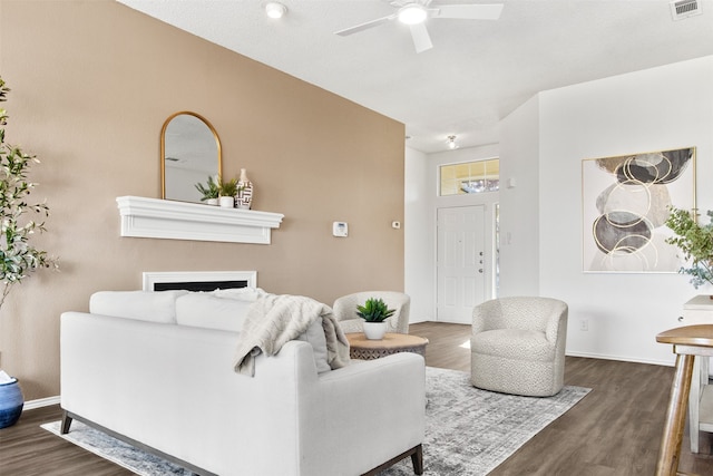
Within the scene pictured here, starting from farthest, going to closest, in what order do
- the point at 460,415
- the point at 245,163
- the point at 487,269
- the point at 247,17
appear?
1. the point at 487,269
2. the point at 245,163
3. the point at 247,17
4. the point at 460,415

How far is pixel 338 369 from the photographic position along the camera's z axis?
1935 millimetres

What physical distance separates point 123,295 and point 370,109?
4.24 meters

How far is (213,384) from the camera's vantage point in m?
1.95

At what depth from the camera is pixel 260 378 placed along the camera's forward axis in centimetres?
177

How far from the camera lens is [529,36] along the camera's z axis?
13.7 feet

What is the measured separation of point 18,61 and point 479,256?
640 cm

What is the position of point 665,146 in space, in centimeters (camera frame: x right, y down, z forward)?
(306, -90, 481)

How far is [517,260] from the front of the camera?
19.4ft

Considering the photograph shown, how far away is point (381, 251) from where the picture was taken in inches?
252

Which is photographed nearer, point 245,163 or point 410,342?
point 410,342

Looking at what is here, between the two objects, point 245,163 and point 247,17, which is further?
point 245,163

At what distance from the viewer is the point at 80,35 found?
3504mm

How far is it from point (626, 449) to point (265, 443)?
6.61ft

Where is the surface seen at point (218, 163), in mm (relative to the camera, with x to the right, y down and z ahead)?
(-1235, -670, 4371)

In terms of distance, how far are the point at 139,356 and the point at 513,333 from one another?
2731mm

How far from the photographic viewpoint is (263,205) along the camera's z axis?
4.77m

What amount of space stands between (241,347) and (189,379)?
41 cm

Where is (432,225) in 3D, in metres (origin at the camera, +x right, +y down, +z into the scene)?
(1.31, -0.21, 8.35)

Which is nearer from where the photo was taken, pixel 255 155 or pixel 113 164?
pixel 113 164

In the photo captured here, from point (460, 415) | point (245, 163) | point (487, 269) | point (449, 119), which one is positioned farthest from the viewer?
point (487, 269)

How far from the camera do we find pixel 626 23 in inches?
156

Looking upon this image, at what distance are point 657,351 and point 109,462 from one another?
4803 mm
